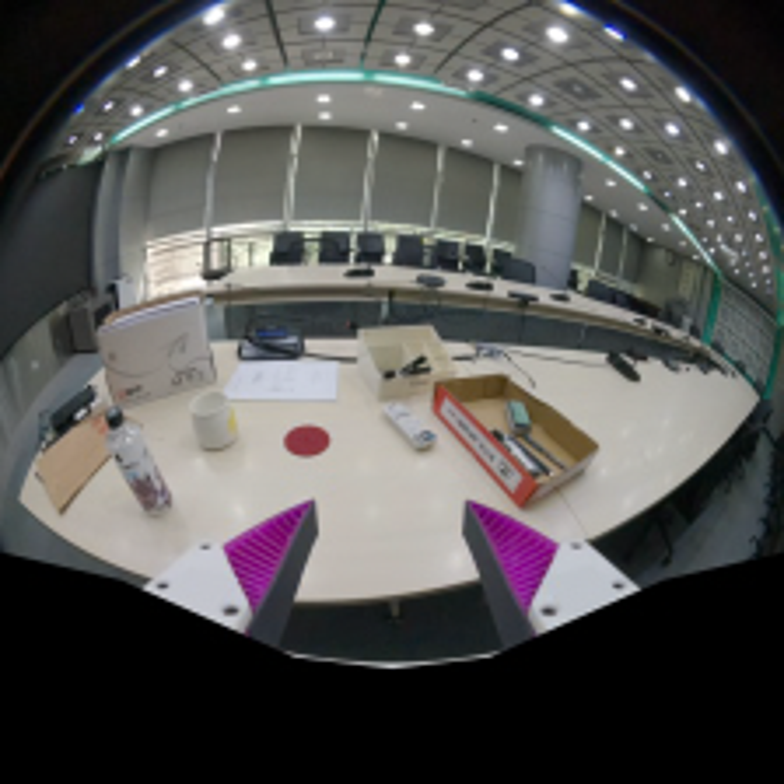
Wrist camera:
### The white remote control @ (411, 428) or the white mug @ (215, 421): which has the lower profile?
the white remote control

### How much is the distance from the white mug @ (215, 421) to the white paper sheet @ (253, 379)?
about 27.7 centimetres

